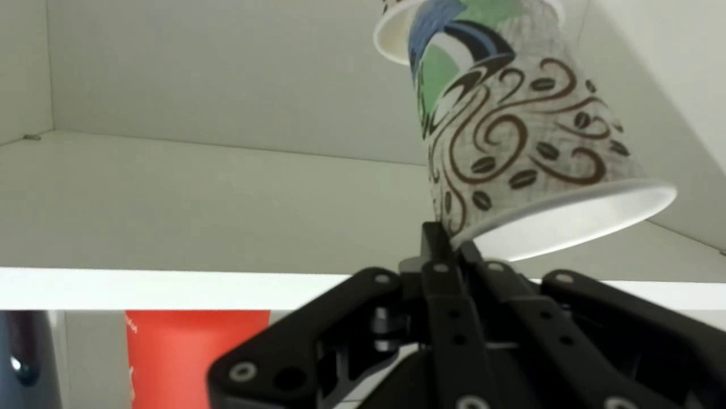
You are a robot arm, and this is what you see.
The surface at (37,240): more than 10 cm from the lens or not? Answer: yes
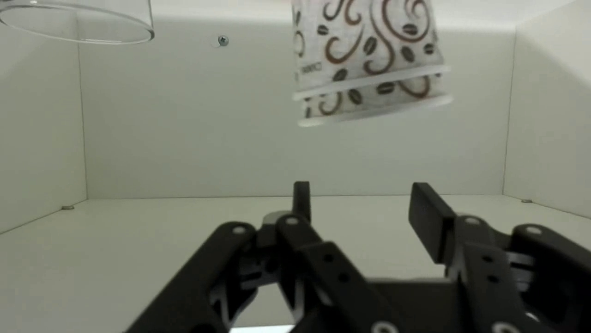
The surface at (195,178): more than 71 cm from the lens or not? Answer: no
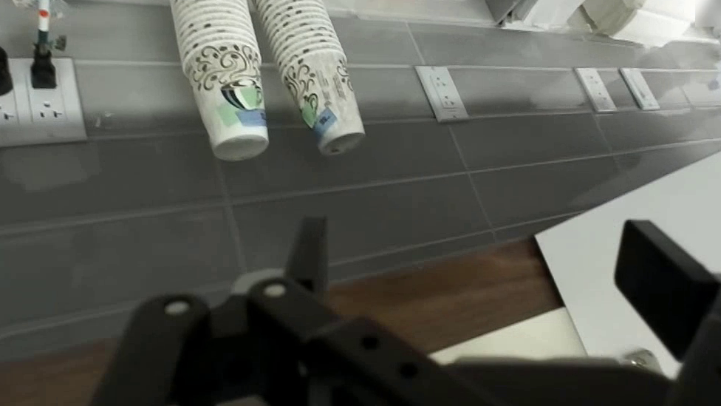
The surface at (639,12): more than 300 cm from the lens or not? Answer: no
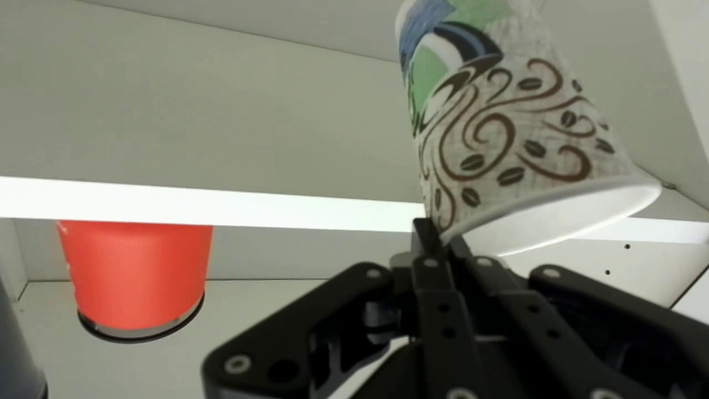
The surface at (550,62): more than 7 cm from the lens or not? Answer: yes
